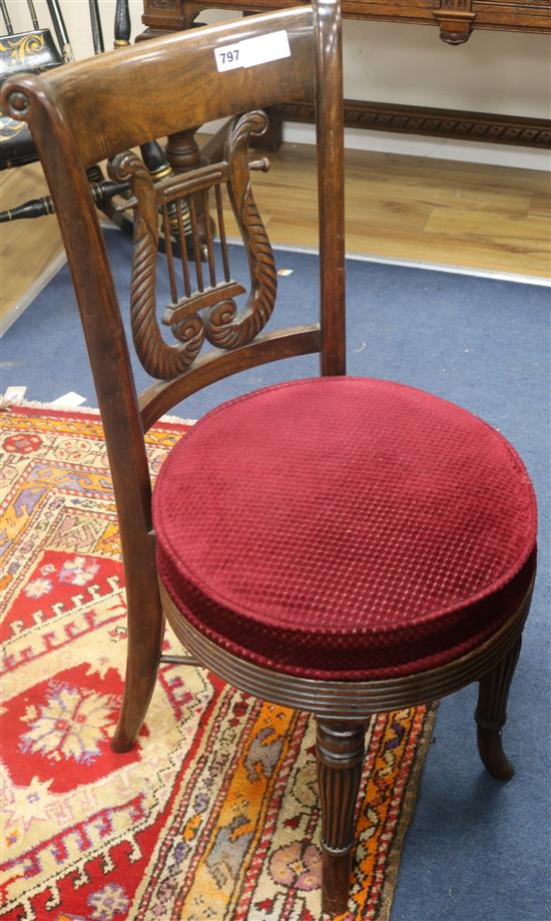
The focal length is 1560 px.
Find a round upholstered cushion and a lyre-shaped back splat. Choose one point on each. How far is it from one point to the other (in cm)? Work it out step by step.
Round upholstered cushion: at (346, 527), depth ≈ 152.8 cm
Lyre-shaped back splat: at (179, 223), depth ≈ 158.4 cm
Difference across the image ≈ 34.8 cm
Depth difference = 158.4 - 152.8 = 5.6 cm
Straight-line distance = √(difference across the image² + depth difference²) = √(34.8² + 5.6²) = 35.2 cm
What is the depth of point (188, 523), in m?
1.573
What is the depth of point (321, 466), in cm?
160.1
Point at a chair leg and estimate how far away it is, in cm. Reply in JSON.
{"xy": [139, 669], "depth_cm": 181.6}
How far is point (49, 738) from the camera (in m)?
1.935
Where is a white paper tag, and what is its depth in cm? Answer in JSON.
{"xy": [253, 51], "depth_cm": 158.4}
